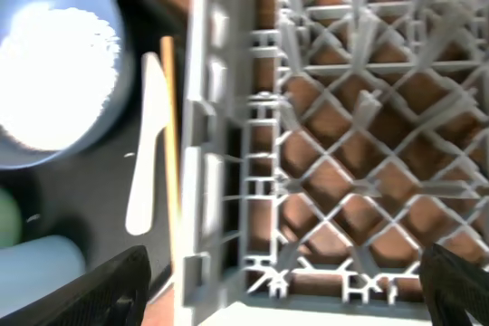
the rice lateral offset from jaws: 240 millimetres to the left
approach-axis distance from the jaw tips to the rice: 256 millimetres
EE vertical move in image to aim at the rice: up
